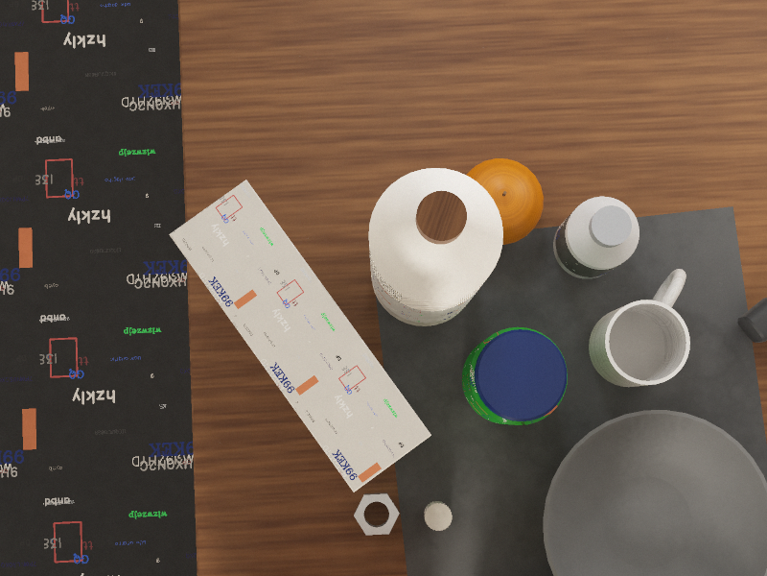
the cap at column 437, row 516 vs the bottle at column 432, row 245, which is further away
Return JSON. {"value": "cap"}
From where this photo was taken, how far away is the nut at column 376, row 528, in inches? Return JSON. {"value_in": 40.6}
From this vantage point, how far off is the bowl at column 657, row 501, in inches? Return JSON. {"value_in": 41.2}
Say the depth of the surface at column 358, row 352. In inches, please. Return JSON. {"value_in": 30.9}
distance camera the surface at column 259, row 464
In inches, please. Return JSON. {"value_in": 41.4}
